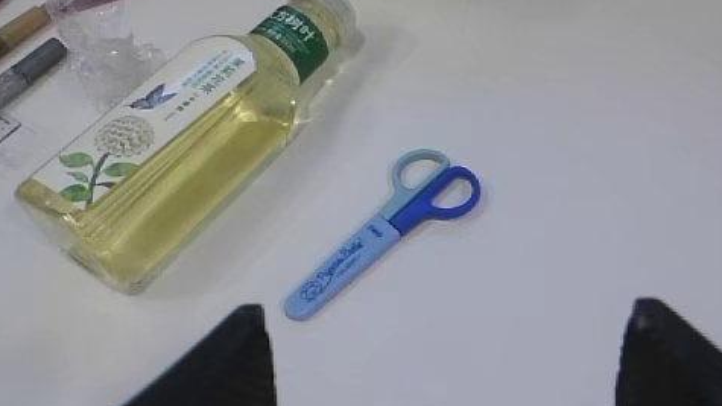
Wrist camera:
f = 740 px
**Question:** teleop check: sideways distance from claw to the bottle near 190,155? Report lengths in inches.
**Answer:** left: 4.7

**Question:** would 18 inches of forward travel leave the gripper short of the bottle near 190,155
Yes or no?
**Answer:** No.

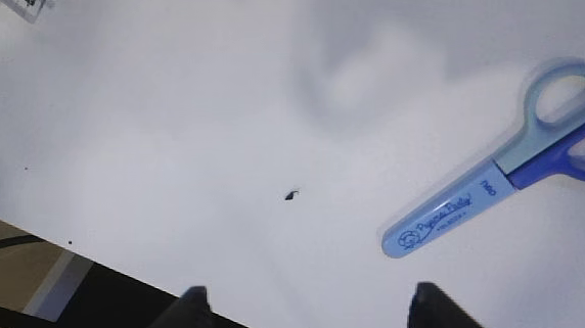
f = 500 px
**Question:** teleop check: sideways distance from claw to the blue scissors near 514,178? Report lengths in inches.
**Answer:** right: 3.7

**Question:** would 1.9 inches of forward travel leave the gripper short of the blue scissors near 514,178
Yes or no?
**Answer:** Yes.

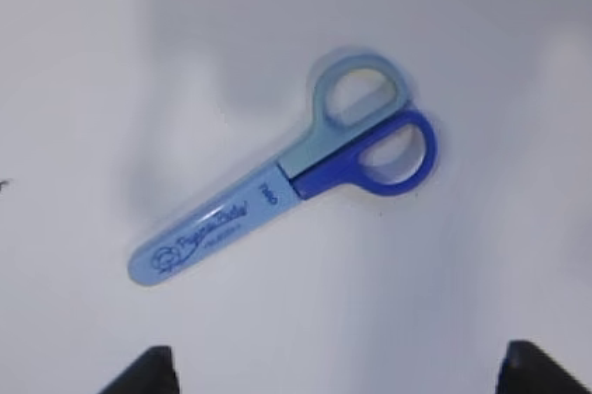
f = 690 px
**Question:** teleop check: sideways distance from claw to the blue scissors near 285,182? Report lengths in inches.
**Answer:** left: 0.6

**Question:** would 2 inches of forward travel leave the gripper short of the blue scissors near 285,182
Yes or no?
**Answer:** Yes.

